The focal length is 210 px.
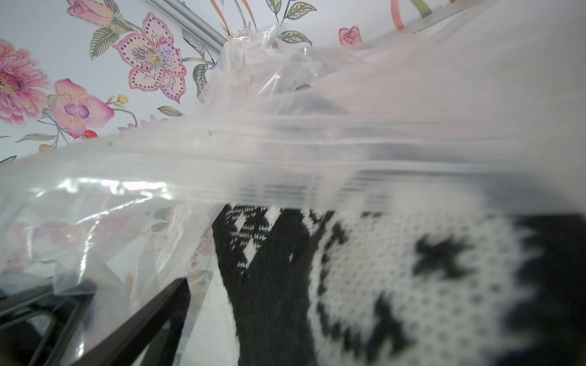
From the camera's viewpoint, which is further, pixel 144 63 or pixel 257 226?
pixel 144 63

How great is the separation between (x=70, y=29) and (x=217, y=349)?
63.9 cm

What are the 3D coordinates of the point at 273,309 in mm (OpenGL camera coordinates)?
(-10, -92, -151)

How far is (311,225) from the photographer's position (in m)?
0.161

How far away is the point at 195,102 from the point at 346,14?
389 mm

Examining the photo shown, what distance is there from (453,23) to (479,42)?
5.1cm

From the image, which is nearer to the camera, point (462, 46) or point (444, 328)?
point (444, 328)

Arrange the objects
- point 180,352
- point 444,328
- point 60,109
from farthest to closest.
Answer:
point 180,352 → point 60,109 → point 444,328

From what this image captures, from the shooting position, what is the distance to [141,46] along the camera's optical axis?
45.9cm

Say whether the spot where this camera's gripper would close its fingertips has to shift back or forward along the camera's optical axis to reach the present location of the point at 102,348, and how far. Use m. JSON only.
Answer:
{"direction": "back", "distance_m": 0.036}

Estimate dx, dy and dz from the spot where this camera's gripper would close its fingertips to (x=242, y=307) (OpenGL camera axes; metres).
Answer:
(-0.038, -0.055, -0.081)

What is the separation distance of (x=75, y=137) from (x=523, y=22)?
27.03 inches

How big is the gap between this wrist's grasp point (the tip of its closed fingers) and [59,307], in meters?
0.108

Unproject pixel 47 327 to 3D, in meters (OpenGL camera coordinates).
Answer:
(-0.108, -0.065, -0.093)

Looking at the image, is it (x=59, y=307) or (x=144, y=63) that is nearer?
(x=59, y=307)

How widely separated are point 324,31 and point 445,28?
0.710 ft

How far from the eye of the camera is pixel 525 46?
0.183 m

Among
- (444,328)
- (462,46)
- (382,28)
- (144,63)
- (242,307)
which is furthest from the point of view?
(144,63)

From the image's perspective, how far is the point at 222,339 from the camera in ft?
1.241

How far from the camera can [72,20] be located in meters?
0.398

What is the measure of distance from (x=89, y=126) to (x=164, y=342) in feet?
1.700

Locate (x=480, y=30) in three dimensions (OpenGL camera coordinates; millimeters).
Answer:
(208, 145, -219)

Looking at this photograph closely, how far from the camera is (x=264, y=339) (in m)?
0.147

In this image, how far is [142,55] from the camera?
0.462 meters

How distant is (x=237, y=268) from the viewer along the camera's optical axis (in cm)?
19.9

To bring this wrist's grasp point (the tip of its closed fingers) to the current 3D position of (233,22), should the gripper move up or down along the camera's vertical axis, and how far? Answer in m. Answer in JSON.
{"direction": "up", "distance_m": 0.380}

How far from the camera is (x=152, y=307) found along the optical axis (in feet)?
0.245
